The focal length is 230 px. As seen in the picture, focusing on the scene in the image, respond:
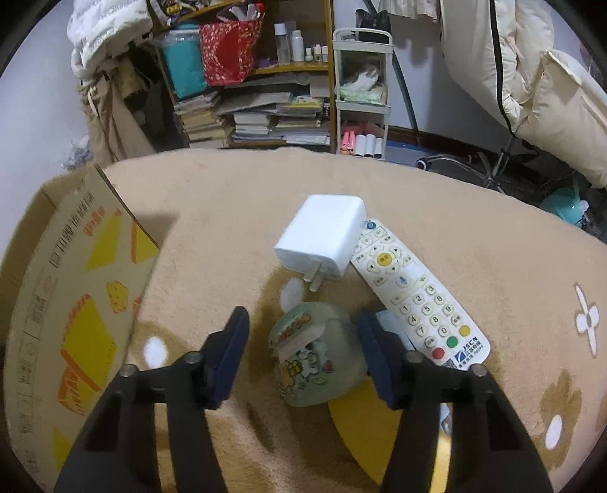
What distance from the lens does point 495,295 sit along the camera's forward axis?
147 millimetres

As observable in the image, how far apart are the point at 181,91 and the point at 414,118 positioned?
1.045m

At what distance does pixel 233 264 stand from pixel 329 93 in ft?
2.769

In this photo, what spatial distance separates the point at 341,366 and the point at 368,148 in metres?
0.909

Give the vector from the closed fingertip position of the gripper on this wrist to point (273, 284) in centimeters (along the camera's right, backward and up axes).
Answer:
(-2.3, -4.6, 1.2)

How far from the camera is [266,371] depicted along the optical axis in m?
0.139

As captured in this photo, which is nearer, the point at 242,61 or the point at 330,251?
the point at 330,251

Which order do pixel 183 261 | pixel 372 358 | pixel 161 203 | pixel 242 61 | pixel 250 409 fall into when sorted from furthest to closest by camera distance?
pixel 242 61, pixel 161 203, pixel 183 261, pixel 250 409, pixel 372 358

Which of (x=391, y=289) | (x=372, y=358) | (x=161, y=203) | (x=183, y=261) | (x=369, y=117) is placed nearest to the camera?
(x=372, y=358)

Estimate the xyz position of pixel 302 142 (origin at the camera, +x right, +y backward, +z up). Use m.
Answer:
(0.001, -0.878, 0.447)

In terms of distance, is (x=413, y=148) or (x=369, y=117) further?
(x=413, y=148)

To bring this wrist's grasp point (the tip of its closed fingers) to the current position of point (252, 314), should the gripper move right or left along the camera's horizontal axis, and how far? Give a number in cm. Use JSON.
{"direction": "left", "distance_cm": 3.7}

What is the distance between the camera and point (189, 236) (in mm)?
208

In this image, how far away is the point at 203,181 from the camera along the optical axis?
0.846 ft

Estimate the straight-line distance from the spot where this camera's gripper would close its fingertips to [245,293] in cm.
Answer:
6.2

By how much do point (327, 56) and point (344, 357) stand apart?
853 mm

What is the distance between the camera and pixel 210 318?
161 millimetres

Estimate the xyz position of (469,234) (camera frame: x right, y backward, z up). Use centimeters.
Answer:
(16.5, -18.7, 1.7)

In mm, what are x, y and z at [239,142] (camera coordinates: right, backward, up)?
(-272, -913, 478)

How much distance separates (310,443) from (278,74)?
975 millimetres

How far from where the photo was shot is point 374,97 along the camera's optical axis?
647 mm

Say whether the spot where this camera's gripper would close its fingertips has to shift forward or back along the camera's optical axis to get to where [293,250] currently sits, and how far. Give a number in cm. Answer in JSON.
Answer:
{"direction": "forward", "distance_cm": 3.0}

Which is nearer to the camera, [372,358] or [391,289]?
[372,358]

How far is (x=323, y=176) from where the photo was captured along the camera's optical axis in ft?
0.805

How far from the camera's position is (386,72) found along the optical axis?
68.0 cm

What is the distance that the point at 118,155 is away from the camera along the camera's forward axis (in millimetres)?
788

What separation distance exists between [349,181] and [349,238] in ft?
0.341
